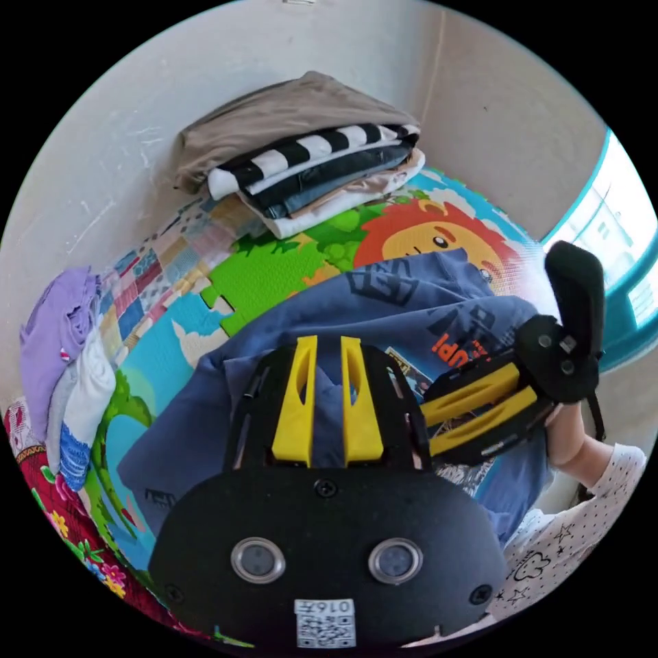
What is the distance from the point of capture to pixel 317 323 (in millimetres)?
238

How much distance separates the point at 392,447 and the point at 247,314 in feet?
0.837

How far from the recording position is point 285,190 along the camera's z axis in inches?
9.57

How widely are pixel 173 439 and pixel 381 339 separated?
0.305 m

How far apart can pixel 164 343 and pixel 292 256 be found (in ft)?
0.844

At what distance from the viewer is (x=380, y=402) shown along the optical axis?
0.078 meters

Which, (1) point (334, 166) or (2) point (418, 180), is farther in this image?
(2) point (418, 180)

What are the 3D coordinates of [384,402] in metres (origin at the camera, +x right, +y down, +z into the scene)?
(0.022, 0.029, 0.078)

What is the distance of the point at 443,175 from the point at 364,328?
0.636m

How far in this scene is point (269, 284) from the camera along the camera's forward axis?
0.279 metres

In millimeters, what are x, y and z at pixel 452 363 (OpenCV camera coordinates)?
(158, 38, 223)

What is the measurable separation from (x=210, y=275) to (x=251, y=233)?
0.383 feet

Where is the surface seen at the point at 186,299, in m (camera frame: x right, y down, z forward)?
(-0.251, -0.060, 0.272)

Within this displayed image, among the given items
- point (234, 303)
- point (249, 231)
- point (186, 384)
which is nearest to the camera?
point (186, 384)

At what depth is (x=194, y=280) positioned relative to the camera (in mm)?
289

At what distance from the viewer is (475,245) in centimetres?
30.9

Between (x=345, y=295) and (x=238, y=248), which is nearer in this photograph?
(x=345, y=295)

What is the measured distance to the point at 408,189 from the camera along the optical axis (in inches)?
15.40

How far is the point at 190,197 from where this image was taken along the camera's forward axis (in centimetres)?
37.2

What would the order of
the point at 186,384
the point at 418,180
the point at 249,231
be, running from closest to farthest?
the point at 186,384, the point at 249,231, the point at 418,180

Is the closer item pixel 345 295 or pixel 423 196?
pixel 345 295

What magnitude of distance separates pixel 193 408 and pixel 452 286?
1.331 feet

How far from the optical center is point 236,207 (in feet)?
1.212
